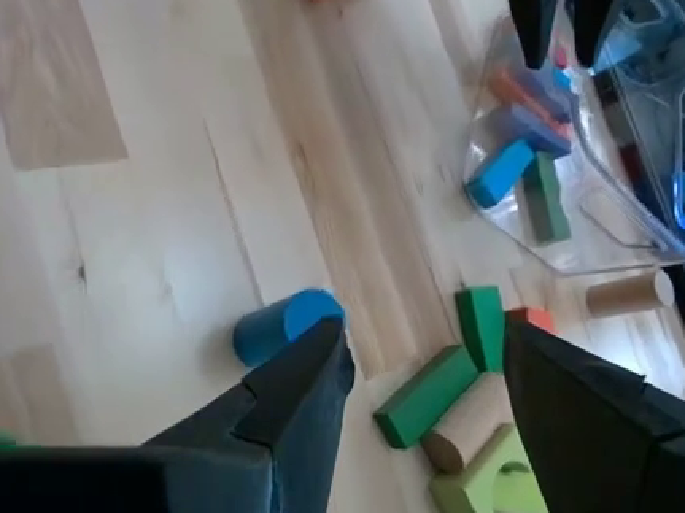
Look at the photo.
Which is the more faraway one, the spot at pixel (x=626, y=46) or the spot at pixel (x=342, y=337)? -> the spot at pixel (x=626, y=46)
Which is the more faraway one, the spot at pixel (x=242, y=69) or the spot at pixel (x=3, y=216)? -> the spot at pixel (x=242, y=69)
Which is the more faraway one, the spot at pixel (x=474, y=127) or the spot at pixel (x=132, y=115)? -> the spot at pixel (x=474, y=127)
